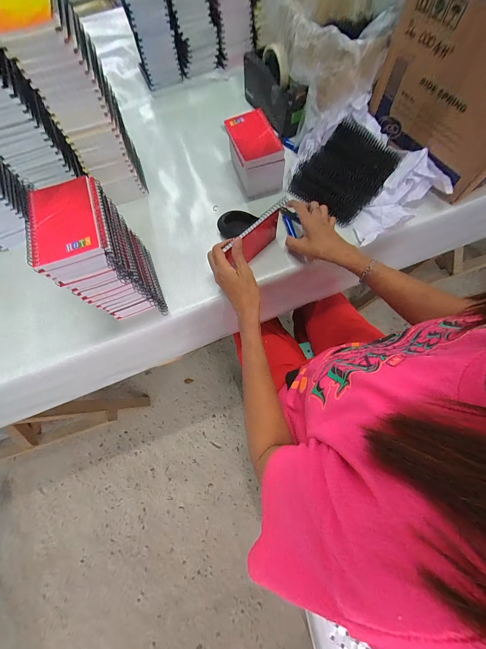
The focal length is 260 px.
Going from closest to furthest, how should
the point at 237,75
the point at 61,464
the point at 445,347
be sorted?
the point at 445,347
the point at 237,75
the point at 61,464

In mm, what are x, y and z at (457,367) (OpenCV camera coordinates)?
(164, 33, 201)

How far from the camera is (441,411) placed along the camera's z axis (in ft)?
0.563

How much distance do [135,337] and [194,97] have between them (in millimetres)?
655

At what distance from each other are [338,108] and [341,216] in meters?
0.208

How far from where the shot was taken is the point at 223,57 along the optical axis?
0.708m

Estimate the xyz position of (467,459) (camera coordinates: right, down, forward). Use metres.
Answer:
(0.121, 0.073, 0.142)

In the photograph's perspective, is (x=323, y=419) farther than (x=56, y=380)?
No

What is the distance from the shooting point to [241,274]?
42.3 cm

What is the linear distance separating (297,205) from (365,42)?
0.298 m

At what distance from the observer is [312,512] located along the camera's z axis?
17.6cm

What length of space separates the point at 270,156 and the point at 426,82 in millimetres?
283

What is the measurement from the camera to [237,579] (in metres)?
0.947

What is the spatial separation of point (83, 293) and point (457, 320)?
49.2cm

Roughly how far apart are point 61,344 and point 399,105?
0.775 meters

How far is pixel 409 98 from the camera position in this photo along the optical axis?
1.586 feet

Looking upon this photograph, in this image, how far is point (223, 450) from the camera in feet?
3.661

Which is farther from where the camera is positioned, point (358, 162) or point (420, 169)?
point (358, 162)

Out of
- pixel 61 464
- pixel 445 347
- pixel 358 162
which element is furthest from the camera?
pixel 61 464

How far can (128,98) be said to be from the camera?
26.96 inches

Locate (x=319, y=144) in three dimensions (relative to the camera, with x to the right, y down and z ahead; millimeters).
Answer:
(163, -383, 561)

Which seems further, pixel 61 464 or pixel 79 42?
pixel 61 464

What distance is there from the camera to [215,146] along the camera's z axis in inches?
25.43
